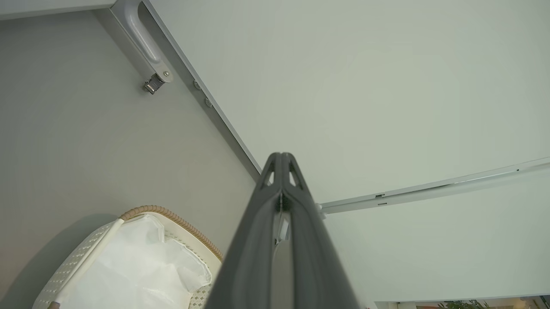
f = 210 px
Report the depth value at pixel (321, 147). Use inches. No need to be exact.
Around 29 inches
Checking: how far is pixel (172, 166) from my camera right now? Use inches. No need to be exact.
Around 23 inches
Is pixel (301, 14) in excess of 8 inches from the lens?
Yep
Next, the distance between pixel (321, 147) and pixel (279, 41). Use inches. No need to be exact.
Around 15 inches
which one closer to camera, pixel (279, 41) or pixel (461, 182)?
Pixel (279, 41)
